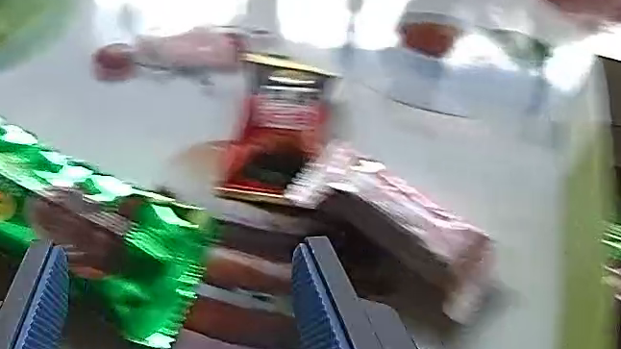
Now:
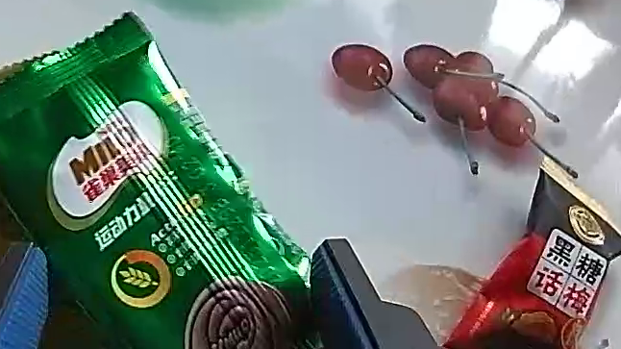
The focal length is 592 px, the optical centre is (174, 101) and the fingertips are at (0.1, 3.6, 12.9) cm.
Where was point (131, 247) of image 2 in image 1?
out of view
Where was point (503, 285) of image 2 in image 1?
[243, 132]
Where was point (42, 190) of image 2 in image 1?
out of view
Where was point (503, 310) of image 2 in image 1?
[250, 147]
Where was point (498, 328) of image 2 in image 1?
[251, 158]
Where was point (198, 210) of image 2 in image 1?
[12, 160]
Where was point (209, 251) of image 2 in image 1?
[25, 178]
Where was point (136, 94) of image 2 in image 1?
out of view
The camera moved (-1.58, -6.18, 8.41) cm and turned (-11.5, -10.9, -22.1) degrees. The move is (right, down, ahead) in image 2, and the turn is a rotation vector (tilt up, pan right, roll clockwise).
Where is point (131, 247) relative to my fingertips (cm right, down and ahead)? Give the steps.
Same point in image 1: out of view, so can't triangulate
Estimated depth ≈ 12.2 cm
Right of the camera = (x − centre x) × depth / focal length = (131 − 174) × 12.2 / 592 = -0.9 cm
Down from the camera = (y − centre y) × depth / focal length = (247 − 101) × 12.2 / 592 = 3.0 cm
From the fingertips = (right, down, depth) − fingertips = (-0.9, 3.0, 12.2) − (0.1, 3.6, 12.9) = (-1.0, -0.6, -0.7) cm
If I closed now, would that point be between the fingertips? yes
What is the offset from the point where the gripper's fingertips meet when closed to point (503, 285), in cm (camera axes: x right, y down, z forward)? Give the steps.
Same point in image 1: (243, 132)
Lens distortion: too large to triangulate
Estimated depth ≈ 13.1 cm
Right of the camera ≈ 8.5 cm
Down from the camera ≈ 4.8 cm
From the fingertips = (right, down, depth) − fingertips = (8.5, 4.8, 13.1) − (0.1, 3.6, 12.9) = (8.4, 1.2, 0.2) cm
If I closed now, would that point be between the fingertips? no
